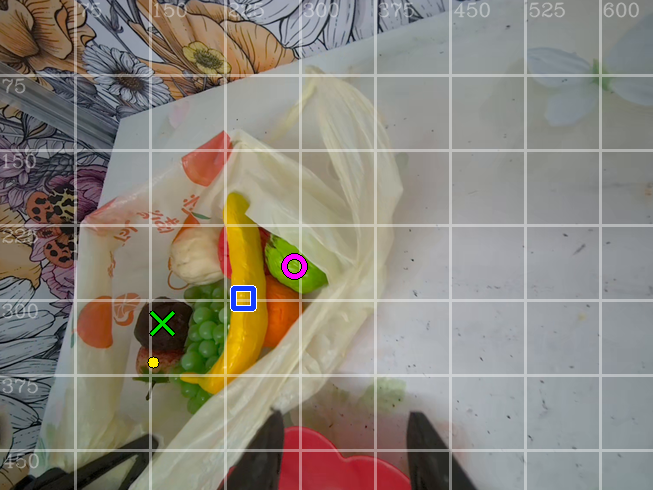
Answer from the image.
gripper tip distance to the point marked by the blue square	18.8 centimeters
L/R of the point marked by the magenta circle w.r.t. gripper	Left
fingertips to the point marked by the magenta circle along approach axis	17.7 centimeters
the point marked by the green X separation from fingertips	28.9 centimeters
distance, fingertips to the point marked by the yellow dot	30.3 centimeters
